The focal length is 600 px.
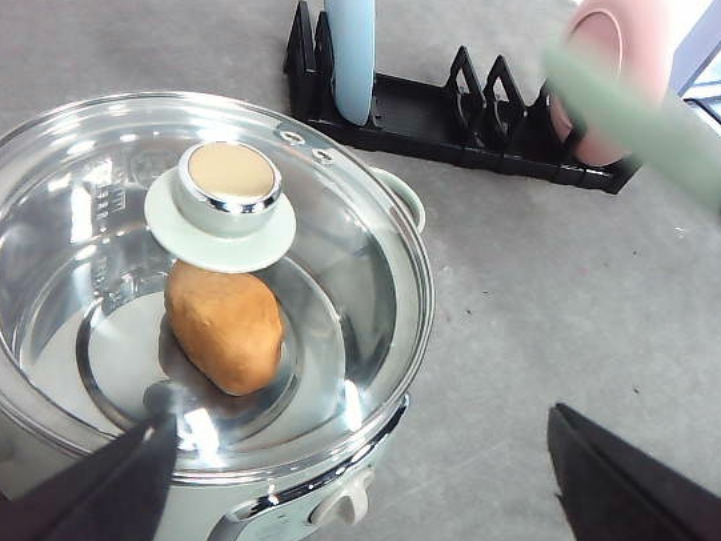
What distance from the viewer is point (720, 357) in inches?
24.02

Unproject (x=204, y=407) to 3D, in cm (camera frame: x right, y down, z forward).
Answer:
(-9.5, 8.3, 36.9)

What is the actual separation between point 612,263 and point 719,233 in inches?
8.20

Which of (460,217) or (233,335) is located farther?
(460,217)

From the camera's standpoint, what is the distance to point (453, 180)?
65.9 centimetres

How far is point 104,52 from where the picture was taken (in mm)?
610

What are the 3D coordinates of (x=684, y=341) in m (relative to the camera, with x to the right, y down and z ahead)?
(0.327, 0.072, 0.608)

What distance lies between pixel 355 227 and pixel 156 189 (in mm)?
137

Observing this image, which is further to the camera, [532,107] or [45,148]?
[532,107]

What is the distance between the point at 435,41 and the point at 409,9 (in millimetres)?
76

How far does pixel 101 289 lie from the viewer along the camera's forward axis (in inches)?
15.26

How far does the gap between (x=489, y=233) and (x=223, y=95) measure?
30.8cm

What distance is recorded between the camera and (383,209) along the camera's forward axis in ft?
1.262

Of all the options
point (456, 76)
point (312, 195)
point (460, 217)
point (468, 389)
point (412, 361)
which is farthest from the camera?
point (456, 76)

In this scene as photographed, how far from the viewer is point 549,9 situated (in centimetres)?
104.5

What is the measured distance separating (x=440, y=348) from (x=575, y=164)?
33.1 centimetres

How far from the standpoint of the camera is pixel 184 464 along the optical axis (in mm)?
252

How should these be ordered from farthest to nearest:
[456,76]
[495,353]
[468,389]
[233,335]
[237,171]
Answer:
1. [456,76]
2. [495,353]
3. [468,389]
4. [233,335]
5. [237,171]

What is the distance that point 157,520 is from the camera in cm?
11.6

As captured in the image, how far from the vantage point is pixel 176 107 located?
0.370 metres

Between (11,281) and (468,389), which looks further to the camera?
(468,389)

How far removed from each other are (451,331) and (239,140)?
24.7 centimetres

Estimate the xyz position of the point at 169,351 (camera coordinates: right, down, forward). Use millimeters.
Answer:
(-121, 51, 388)
